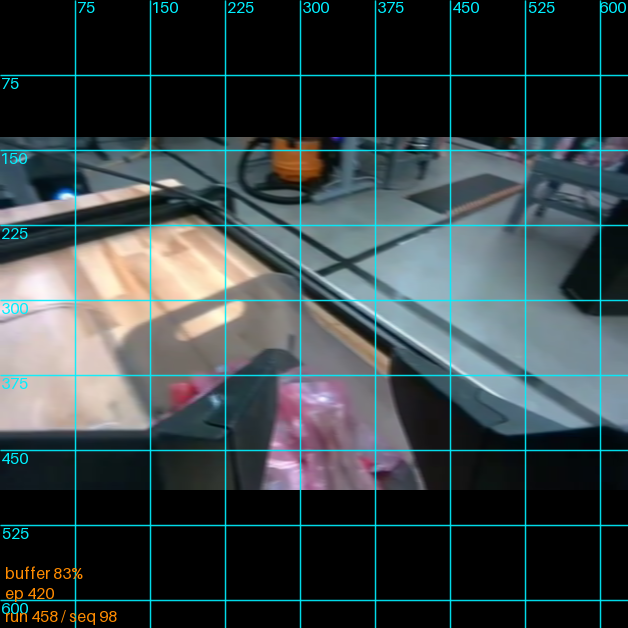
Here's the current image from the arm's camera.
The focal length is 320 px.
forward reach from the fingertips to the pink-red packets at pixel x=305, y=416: 0.088 metres.
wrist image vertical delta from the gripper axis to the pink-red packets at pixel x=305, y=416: 0.092 metres down.
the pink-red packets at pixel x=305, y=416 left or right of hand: Left.
